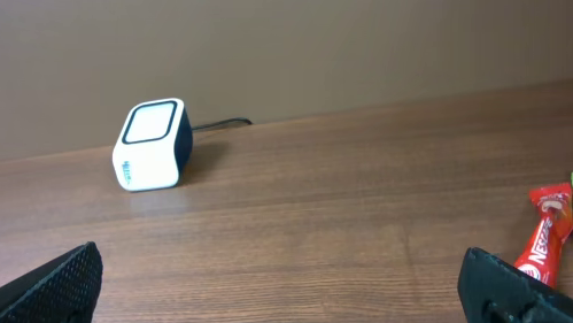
(1) The red sachet at (x=537, y=261), left or right of the fingertips, and how much, in cm?
Solution: 19.5 centimeters right
(2) Quick check: fingertips to the red sachet at (x=537, y=261), along the approach axis, how far, in cm?
Solution: 14.2 centimeters
